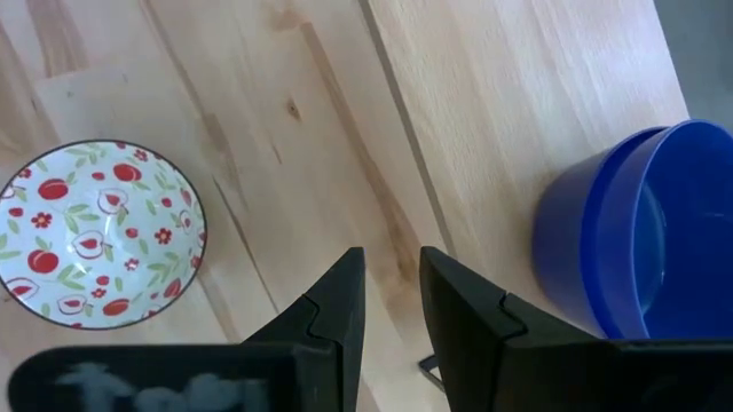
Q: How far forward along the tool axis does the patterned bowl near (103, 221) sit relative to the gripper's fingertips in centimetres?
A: About 15.5 cm along the axis.
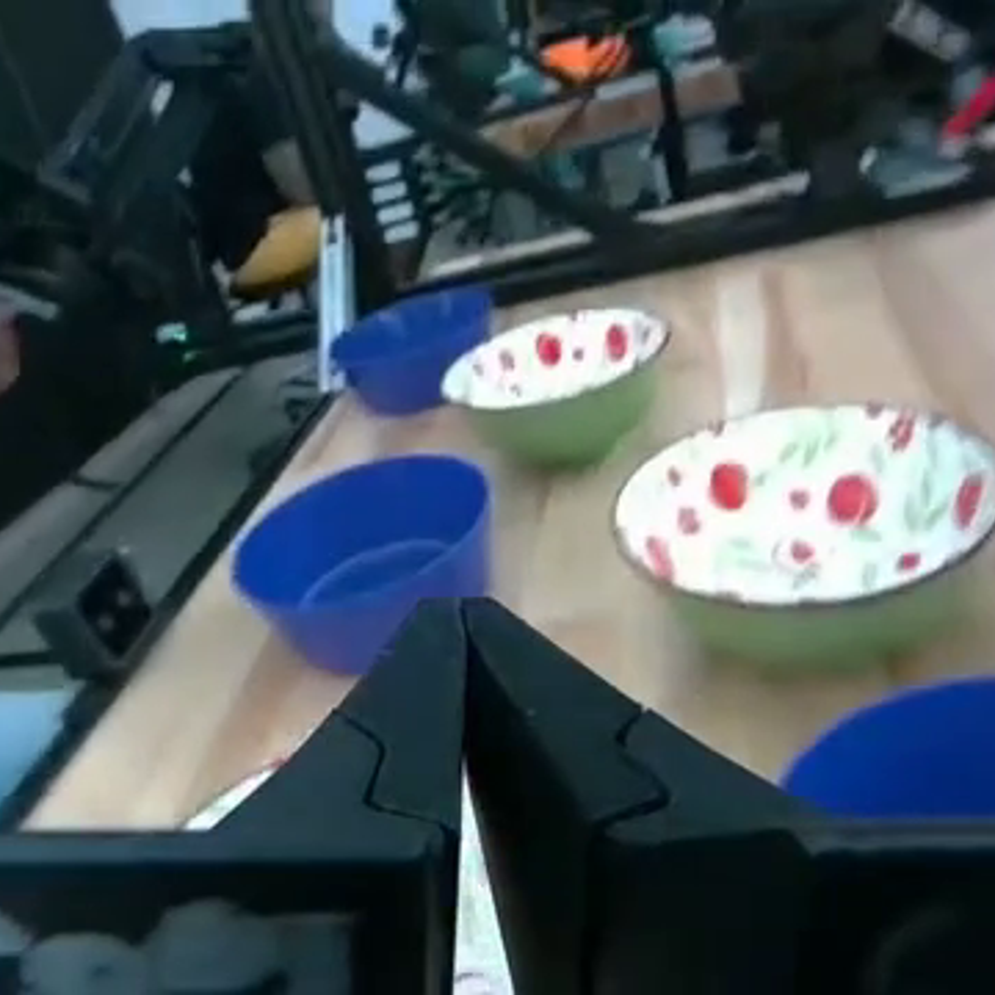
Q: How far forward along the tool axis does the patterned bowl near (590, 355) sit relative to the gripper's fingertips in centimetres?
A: About 40.8 cm along the axis.
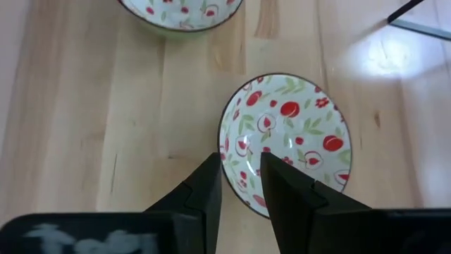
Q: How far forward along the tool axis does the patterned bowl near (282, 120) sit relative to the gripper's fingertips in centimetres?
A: About 12.3 cm along the axis.
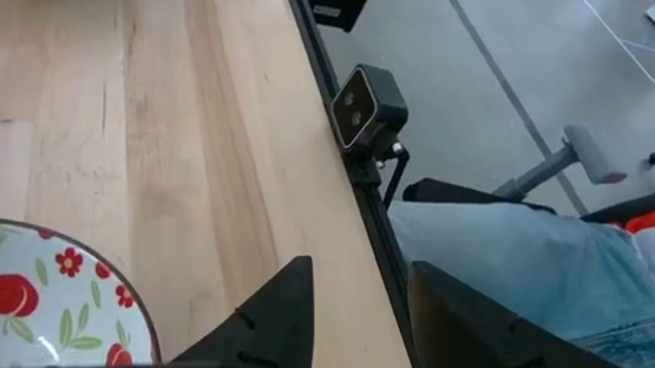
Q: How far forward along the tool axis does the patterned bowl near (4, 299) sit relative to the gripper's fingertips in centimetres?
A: About 4.8 cm along the axis.
